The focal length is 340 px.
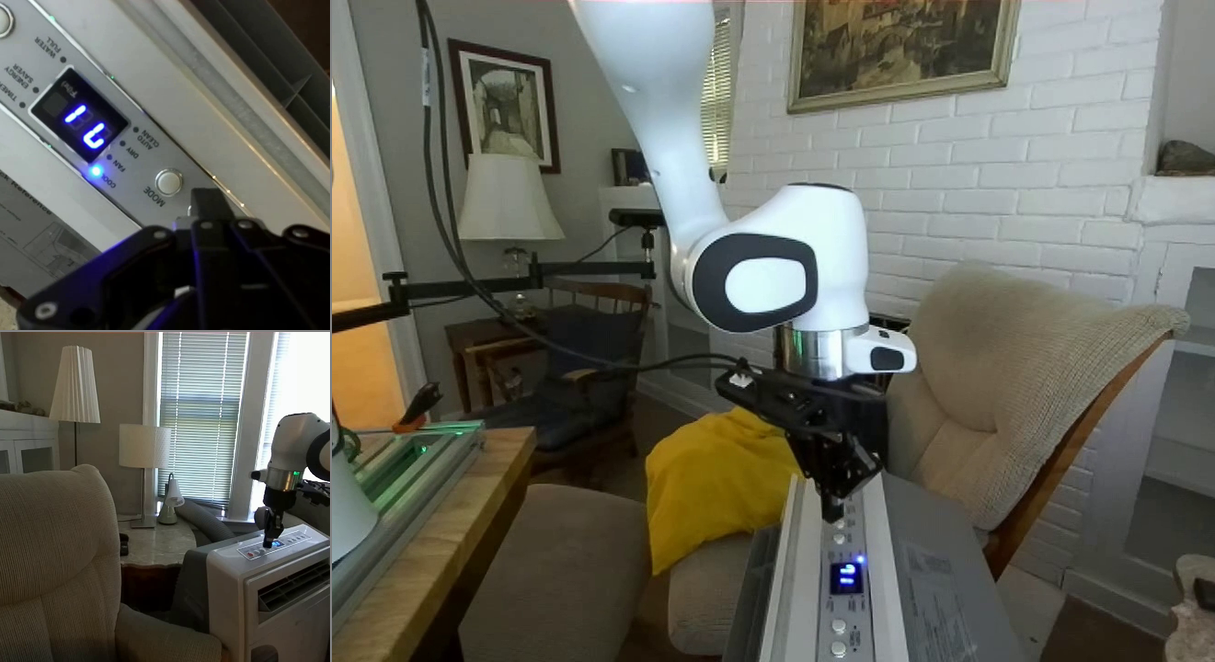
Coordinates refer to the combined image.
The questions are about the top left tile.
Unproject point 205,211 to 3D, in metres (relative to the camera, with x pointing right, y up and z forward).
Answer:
(0.017, -0.020, 0.143)

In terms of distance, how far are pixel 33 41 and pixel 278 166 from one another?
0.478ft

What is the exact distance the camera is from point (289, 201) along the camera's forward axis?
194 mm

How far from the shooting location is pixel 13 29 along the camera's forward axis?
0.502 ft

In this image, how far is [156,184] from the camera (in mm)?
179

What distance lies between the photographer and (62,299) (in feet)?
0.286

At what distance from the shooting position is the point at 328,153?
26.0cm

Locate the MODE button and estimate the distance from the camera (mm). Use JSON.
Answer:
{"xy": [169, 183], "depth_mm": 179}

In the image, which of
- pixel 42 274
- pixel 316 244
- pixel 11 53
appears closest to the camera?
pixel 316 244

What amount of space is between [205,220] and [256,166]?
0.221ft

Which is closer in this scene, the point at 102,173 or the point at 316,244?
the point at 316,244

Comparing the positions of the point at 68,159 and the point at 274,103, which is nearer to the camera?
the point at 68,159

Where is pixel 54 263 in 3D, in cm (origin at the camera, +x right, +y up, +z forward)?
(-7.8, -6.9, 23.2)

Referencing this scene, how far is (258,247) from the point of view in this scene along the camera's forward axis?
0.110 m

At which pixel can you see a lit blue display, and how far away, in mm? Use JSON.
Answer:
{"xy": [78, 113], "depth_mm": 166}

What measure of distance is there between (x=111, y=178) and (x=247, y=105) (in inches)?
3.33

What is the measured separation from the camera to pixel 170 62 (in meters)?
0.168

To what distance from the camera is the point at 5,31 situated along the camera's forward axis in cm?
15.2

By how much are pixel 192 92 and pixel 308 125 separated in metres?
0.121
